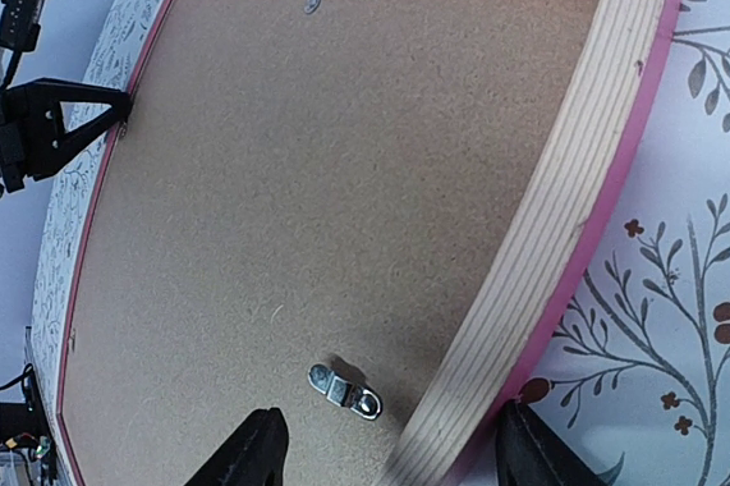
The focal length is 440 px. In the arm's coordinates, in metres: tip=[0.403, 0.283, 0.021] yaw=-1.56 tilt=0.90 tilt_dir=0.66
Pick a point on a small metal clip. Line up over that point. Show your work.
Small metal clip: at (359, 399)
Going straight down, the gripper lands at: (400, 425)
Error right in the picture ≈ -0.019 m
Error up in the picture ≈ 0.003 m
Picture right, in the arm's axes = (cos(yaw), sin(yaw)) = (cos(-1.56), sin(-1.56)) = (0.011, -1.000)
Picture up, in the arm's axes = (-sin(yaw), cos(yaw)) = (1.000, 0.011)
Move = error right × picture right + error up × picture up = -0.019 × (0.011, -1.000) + 0.003 × (1.000, 0.011) = (0.003, 0.019) m
New position = tip + move = (0.403, 0.283) + (0.003, 0.019) = (0.406, 0.302) m
Length of the move = √(0.003² + 0.019²) = 0.019 m
Lined up already (within 0.02 m)? 0.019 < 0.02, so yes
